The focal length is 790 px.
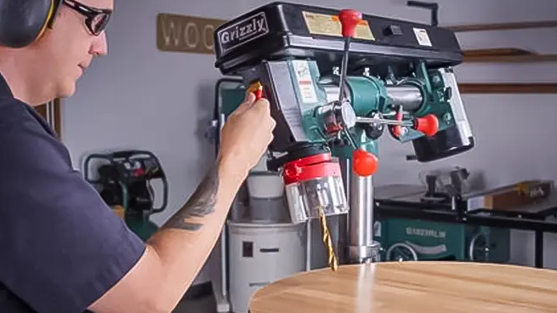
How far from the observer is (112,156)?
15.3 feet

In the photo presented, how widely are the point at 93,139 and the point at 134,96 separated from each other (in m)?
0.41

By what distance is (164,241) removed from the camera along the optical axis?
1099 millimetres

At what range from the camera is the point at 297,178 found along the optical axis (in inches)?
52.1

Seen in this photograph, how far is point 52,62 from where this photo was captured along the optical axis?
1098mm

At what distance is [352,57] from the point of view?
1.47m

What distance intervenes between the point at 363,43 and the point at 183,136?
390 cm

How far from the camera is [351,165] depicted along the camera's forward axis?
5.05 ft

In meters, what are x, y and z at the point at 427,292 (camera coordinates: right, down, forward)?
(0.28, 0.25, 1.46)

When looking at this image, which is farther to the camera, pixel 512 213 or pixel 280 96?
pixel 512 213

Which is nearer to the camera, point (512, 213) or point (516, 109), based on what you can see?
point (512, 213)

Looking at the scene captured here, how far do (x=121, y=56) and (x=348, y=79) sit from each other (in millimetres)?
3589

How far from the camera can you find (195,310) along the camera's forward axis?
4.95 meters

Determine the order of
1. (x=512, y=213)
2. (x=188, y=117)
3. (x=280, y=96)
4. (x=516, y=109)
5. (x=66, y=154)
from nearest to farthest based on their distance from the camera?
(x=66, y=154)
(x=280, y=96)
(x=512, y=213)
(x=516, y=109)
(x=188, y=117)

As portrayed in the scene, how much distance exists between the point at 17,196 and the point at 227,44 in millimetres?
556

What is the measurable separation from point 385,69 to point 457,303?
0.50 meters

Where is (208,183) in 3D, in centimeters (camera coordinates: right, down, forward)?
(-10, 4, 119)

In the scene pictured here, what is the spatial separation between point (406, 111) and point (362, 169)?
272 mm

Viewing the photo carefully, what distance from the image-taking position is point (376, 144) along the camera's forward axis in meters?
1.60

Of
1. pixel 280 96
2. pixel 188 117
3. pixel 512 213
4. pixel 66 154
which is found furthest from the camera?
pixel 188 117

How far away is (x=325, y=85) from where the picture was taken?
140 cm

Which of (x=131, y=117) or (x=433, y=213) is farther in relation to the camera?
(x=131, y=117)

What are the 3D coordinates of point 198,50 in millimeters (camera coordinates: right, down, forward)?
(-533, -706, 5282)
